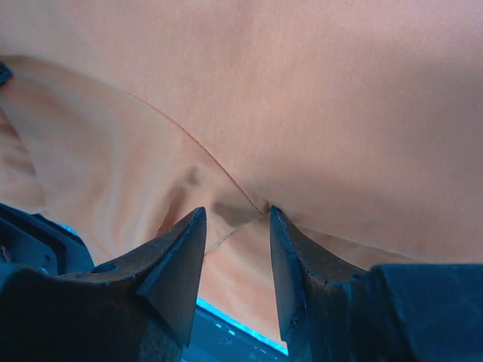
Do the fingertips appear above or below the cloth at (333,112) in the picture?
below
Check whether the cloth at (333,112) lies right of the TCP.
yes
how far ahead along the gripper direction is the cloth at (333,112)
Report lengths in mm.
23 millimeters
